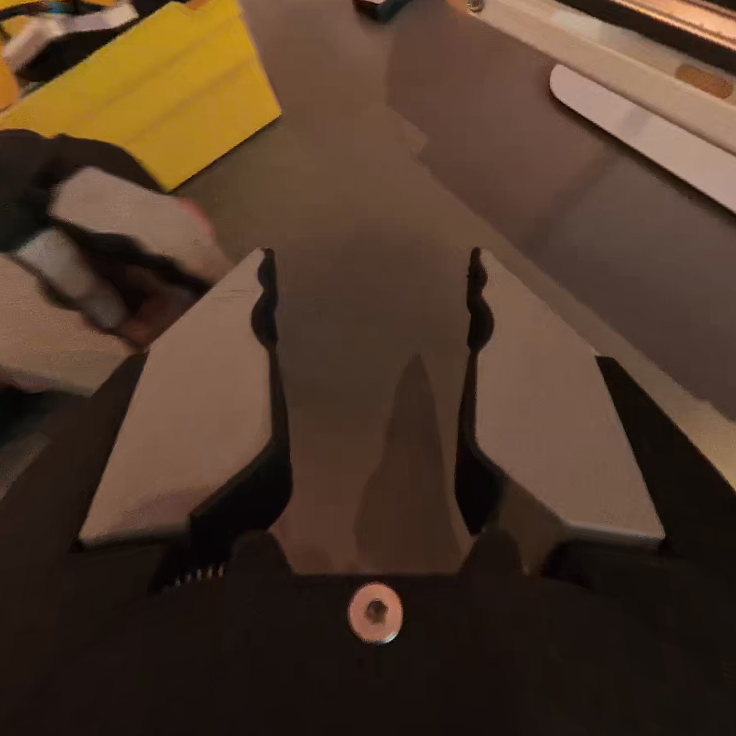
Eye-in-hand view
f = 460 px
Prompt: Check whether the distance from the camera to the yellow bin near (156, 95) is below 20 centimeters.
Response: no

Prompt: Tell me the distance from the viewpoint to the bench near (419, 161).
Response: 27.1 centimeters

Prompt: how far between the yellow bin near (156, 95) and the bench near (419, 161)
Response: 16.4 centimeters

